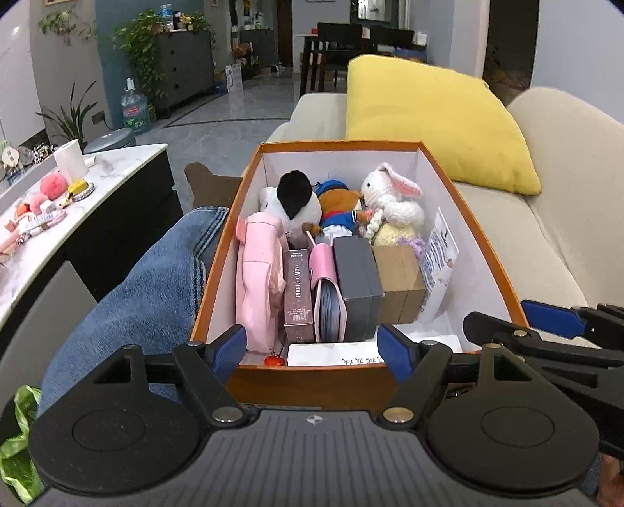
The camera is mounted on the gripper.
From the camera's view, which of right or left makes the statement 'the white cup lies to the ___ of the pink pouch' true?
left
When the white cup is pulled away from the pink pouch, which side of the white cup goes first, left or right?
left
